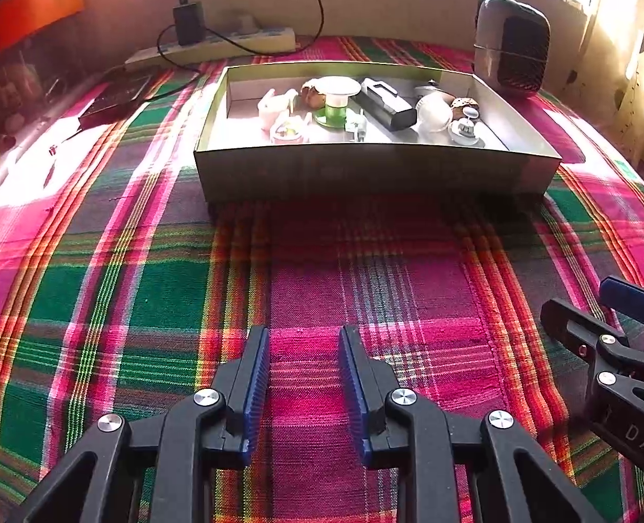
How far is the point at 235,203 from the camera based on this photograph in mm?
180

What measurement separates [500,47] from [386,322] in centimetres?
35.8

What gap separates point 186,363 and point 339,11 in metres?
0.578

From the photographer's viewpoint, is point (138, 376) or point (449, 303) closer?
point (138, 376)

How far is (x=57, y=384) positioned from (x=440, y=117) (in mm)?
307

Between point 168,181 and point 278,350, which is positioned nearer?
point 278,350

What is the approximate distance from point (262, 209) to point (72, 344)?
0.127 meters

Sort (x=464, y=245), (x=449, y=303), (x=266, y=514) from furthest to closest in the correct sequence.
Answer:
1. (x=464, y=245)
2. (x=449, y=303)
3. (x=266, y=514)

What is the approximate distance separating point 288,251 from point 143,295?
0.249 feet

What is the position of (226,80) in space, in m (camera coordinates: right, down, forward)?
(-0.080, -0.154, 0.236)

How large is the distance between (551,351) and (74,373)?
229mm

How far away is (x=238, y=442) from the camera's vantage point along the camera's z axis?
6.8 cm

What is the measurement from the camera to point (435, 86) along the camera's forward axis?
0.269m

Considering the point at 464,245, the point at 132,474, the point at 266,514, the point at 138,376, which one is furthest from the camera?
the point at 464,245

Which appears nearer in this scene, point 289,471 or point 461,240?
point 289,471

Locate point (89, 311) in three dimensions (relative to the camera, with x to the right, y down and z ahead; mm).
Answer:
(-118, 26, 132)

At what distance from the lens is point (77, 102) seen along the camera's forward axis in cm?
32.7

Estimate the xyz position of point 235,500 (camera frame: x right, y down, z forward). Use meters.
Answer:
(-0.029, 0.085, 0.089)

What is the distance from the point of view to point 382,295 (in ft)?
0.480

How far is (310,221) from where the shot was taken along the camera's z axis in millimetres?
173

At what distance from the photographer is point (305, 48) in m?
0.401

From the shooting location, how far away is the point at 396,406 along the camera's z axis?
77 millimetres

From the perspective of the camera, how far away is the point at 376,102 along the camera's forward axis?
0.236 m
